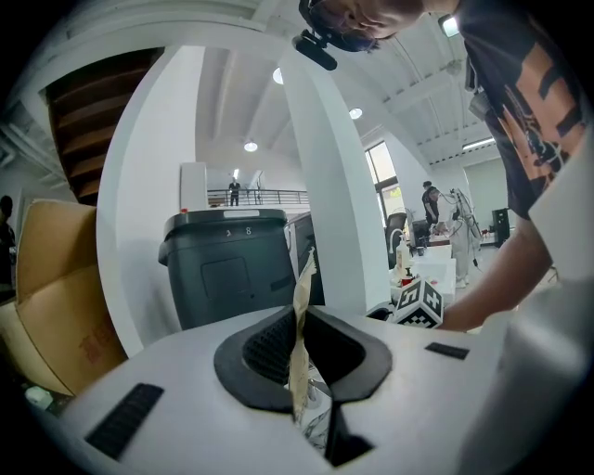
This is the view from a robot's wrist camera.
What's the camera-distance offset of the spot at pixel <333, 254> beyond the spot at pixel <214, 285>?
approx. 14 centimetres
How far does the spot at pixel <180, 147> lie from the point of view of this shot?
approx. 109 centimetres
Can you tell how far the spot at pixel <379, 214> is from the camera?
approx. 54 centimetres
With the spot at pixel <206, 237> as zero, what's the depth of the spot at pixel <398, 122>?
approx. 123 centimetres
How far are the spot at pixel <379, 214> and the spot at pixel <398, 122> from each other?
approx. 253 centimetres
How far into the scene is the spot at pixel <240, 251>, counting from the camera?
approx. 51 centimetres
